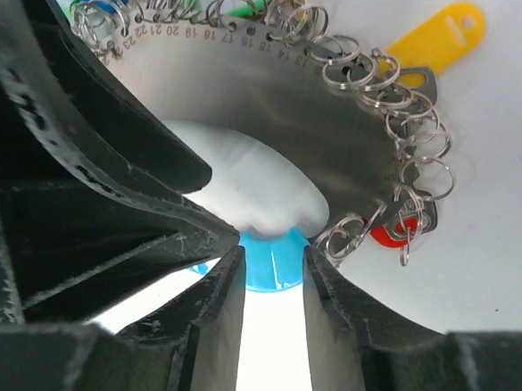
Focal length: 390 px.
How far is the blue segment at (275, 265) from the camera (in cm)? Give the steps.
Actual span ~ 2.5 cm
Edge pixels: (273, 239), (277, 291)
Span in the image = sqrt((277 - 273)**2 + (291 - 239)**2) = 52 px
Distance from the camera = focal length * actual span / span in the image = 390 * 2.5 / 52 = 18.8 cm
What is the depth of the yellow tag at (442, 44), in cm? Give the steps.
Actual span ~ 2.2 cm
Edge pixels: (426, 21), (455, 61)
Span in the image = sqrt((455 - 426)**2 + (61 - 21)**2) = 49 px
Distance from the camera = focal length * actual span / span in the image = 390 * 2.2 / 49 = 17.5 cm
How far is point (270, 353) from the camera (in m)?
0.193
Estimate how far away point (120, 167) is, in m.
0.100
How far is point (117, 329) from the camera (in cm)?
20.6
